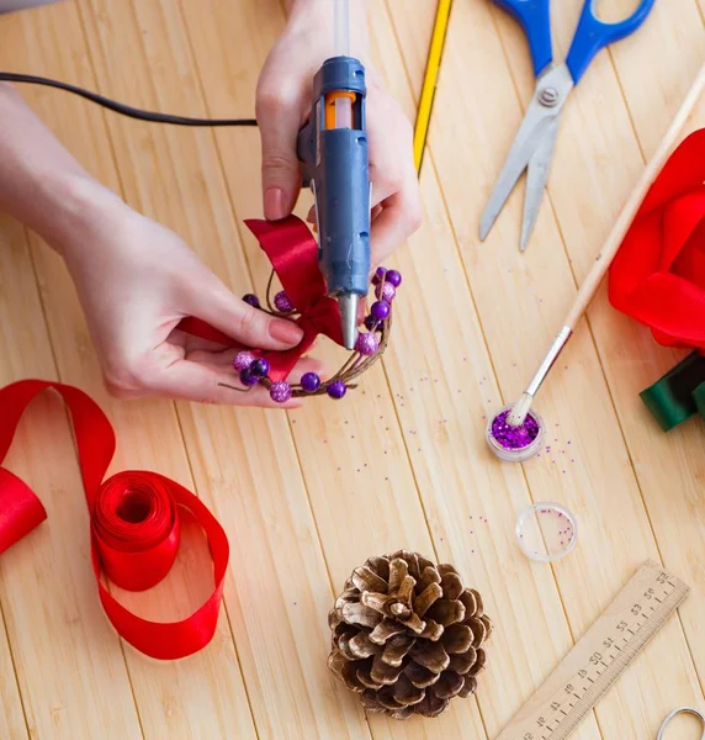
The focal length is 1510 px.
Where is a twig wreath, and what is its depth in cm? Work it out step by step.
Pixel: (312, 381)
Endpoints: (224, 386), (391, 312)
Size in the image = sqrt((391 - 224)**2 + (386 - 312)**2) = 183 px
Actual size ~ 8.2 cm
Depth = focal length * actual size / size in the image = 1510 * 8.2 / 183 = 67.7 cm
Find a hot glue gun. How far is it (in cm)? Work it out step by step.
Pixel: (340, 184)
Endpoints: (333, 58), (350, 349)
Size in the image = sqrt((350 - 333)**2 + (349 - 58)**2) = 291 px
Actual size ~ 11.9 cm
Depth = focal length * actual size / size in the image = 1510 * 11.9 / 291 = 61.7 cm
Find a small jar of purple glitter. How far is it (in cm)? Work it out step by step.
Pixel: (515, 435)
Endpoints: (486, 435), (544, 437)
Size in the image = sqrt((544 - 486)**2 + (437 - 435)**2) = 58 px
Actual size ~ 2.9 cm
Depth = focal length * actual size / size in the image = 1510 * 2.9 / 58 = 75.5 cm
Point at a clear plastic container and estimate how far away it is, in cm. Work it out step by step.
Pixel: (546, 532)
Endpoints: (517, 537), (577, 527)
Size in the image = sqrt((577 - 517)**2 + (537 - 527)**2) = 61 px
Actual size ~ 3.0 cm
Depth = focal length * actual size / size in the image = 1510 * 3.0 / 61 = 74.3 cm
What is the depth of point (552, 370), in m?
0.764
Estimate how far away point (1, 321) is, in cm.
76.7
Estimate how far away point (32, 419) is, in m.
0.759
